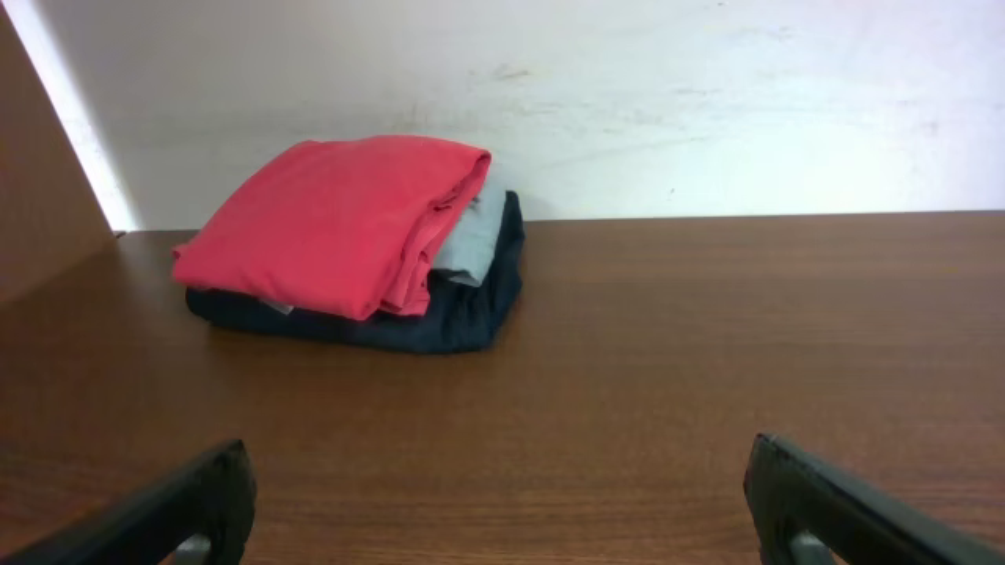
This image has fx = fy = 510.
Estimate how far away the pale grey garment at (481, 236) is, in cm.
45.2
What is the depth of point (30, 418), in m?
0.37
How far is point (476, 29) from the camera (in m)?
0.53
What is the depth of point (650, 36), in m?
0.52
